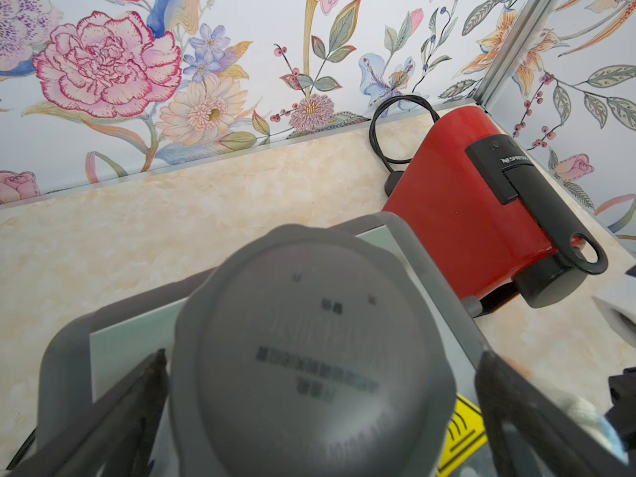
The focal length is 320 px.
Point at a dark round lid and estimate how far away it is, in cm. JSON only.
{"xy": [314, 384], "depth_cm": 6.7}
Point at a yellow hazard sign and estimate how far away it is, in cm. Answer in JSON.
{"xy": [466, 433], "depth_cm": 11.1}
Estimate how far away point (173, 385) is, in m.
0.071
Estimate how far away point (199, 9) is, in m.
0.377
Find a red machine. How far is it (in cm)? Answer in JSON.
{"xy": [501, 234], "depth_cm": 29.6}
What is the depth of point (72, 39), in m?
0.342
